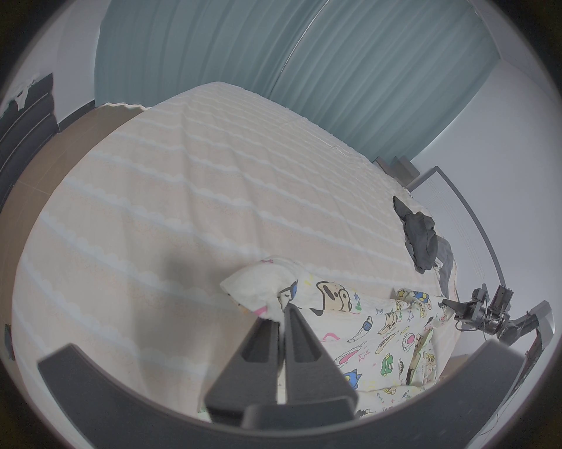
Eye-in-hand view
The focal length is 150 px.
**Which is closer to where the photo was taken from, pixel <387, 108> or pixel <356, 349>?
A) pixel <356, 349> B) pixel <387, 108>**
A

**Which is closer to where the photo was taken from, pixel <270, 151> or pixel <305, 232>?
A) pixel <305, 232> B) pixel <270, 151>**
A

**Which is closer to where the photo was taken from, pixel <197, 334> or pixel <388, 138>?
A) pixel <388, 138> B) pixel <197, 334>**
B

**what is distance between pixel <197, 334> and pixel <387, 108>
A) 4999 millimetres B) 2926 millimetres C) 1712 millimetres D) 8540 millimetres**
C

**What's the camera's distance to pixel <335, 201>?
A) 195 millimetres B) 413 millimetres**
B

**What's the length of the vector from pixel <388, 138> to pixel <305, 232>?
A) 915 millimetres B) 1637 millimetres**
B

